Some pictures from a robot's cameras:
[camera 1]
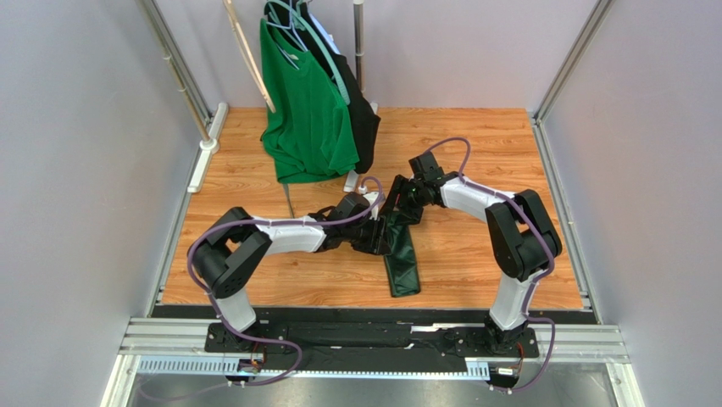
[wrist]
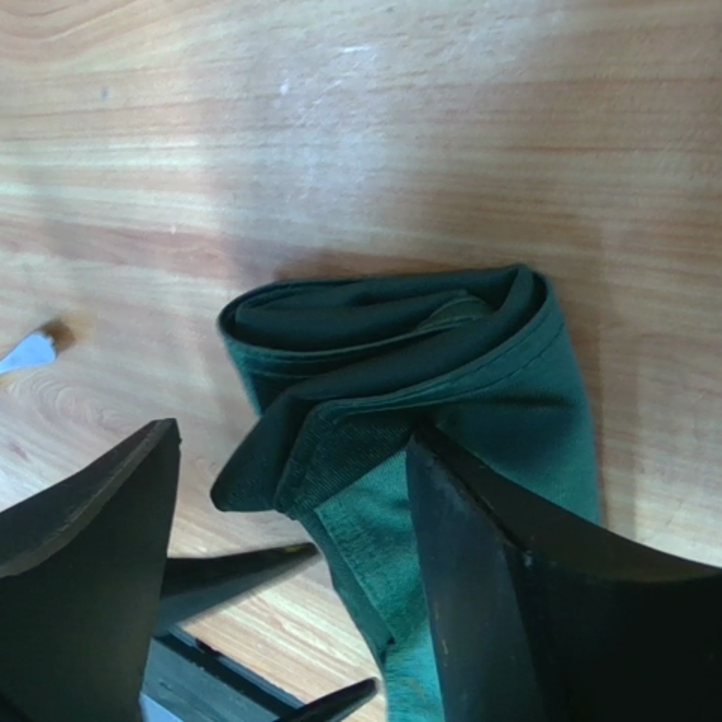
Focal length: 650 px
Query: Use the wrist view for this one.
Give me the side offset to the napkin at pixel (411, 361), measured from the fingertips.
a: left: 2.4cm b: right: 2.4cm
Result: b
